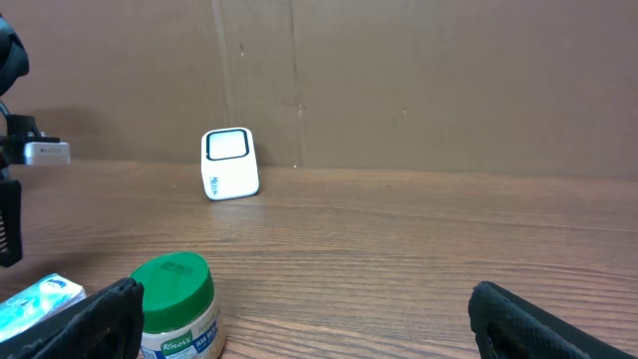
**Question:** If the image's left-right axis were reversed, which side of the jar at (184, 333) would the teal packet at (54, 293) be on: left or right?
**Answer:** right

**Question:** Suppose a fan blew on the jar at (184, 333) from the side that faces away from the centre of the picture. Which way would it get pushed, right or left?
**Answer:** right

